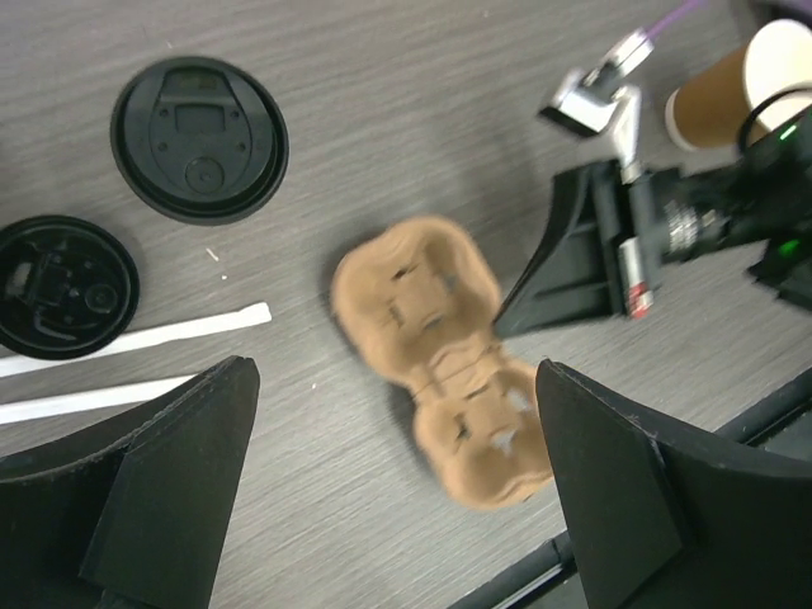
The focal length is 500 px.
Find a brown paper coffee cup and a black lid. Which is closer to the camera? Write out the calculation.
Brown paper coffee cup: at (708, 108), depth ≈ 41.4 cm
Black lid: at (198, 133), depth ≈ 25.2 cm
Comparison: 25.2 < 41.4
Closer: black lid
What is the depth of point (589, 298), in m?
0.33
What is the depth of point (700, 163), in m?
0.48
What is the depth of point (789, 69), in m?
0.39
